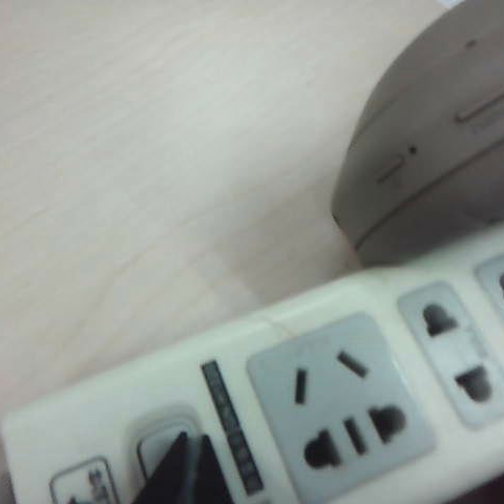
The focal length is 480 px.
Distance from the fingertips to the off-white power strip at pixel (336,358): 0.038 m.
